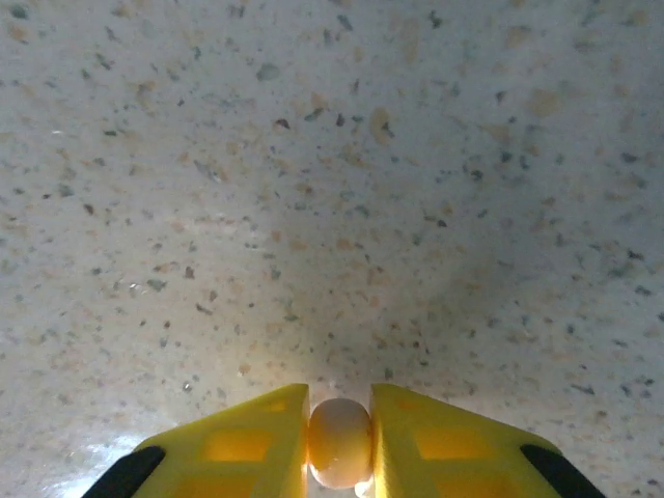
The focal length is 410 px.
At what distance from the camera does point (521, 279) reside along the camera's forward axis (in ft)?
0.25

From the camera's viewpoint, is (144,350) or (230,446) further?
(144,350)

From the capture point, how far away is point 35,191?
8.4 centimetres

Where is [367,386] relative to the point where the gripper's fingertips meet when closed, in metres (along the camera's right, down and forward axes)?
(0.007, -0.003, 0.004)

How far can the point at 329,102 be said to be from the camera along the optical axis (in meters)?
0.07

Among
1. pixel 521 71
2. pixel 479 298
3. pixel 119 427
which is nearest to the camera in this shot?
pixel 521 71

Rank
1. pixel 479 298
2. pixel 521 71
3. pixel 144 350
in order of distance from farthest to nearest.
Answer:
pixel 144 350
pixel 479 298
pixel 521 71

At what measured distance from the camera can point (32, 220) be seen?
8.8 centimetres

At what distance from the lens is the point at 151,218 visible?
0.271 ft

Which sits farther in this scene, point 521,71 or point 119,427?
point 119,427

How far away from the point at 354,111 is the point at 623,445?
0.10 metres

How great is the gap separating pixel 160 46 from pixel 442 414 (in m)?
0.08

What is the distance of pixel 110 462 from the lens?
0.457 feet

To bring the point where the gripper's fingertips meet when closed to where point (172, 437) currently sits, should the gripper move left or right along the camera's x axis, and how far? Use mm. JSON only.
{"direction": "left", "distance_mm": 28}

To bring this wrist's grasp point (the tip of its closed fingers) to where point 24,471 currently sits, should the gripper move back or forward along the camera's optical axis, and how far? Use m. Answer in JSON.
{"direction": "forward", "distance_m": 0.061}

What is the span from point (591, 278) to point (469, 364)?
3.0 centimetres

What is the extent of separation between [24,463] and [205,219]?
0.14 meters

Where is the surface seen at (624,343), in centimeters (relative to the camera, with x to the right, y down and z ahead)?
(5.7, 1.8, 7.9)

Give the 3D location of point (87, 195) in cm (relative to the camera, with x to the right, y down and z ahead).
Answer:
(-5.0, -1.2, 8.2)

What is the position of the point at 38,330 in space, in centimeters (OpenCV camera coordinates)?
(-7.9, 2.1, 10.8)

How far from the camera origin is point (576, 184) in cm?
6.5

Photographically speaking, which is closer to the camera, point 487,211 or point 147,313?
point 487,211

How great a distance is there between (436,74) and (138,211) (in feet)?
0.20

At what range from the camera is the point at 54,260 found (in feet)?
0.31

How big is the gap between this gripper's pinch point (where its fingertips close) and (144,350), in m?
0.05

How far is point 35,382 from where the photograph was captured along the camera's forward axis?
121mm

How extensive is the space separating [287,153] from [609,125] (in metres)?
0.05
